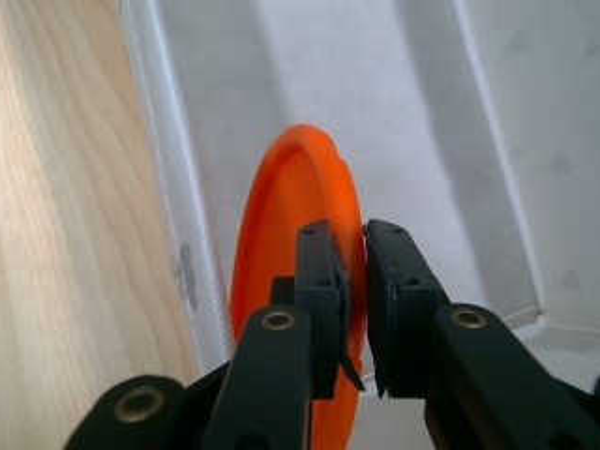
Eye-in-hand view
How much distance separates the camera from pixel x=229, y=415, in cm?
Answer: roughly 5.2cm
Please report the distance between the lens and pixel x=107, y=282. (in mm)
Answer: roughly 275mm
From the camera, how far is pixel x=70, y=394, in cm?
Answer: roughly 26.3cm
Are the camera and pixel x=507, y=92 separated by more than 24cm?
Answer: yes
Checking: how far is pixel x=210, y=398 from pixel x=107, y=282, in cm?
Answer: roughly 23.9cm
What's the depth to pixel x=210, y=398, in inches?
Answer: roughly 2.6in
